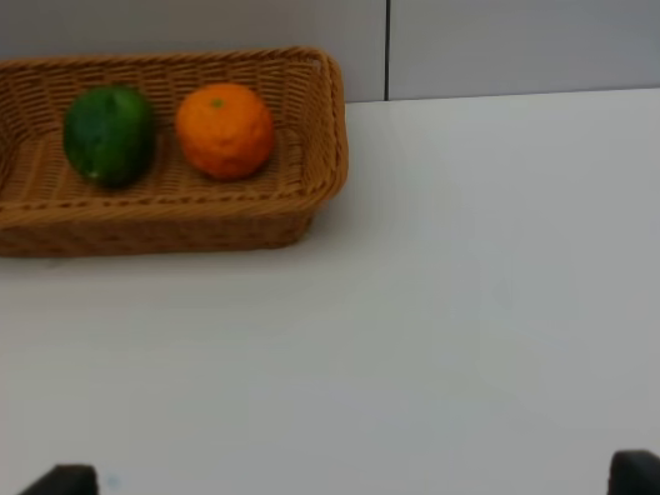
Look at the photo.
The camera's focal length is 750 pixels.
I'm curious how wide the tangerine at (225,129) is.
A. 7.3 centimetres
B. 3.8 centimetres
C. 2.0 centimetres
A
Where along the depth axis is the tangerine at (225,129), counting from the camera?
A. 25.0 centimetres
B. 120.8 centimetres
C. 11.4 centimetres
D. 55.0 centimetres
D
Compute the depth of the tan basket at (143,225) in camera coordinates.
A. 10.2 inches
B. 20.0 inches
B
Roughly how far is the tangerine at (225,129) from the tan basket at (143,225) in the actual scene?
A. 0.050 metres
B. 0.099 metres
B
